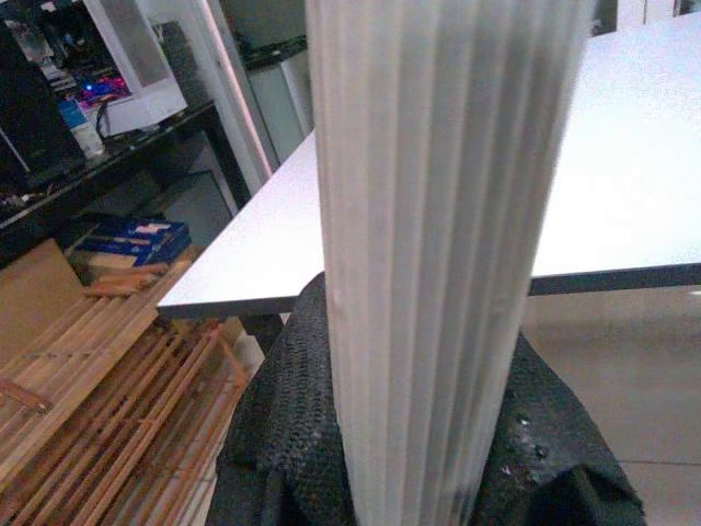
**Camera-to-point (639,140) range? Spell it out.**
forty-three centimetres

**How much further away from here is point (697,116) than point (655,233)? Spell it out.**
thirteen centimetres

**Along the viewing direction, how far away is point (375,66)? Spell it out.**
five centimetres

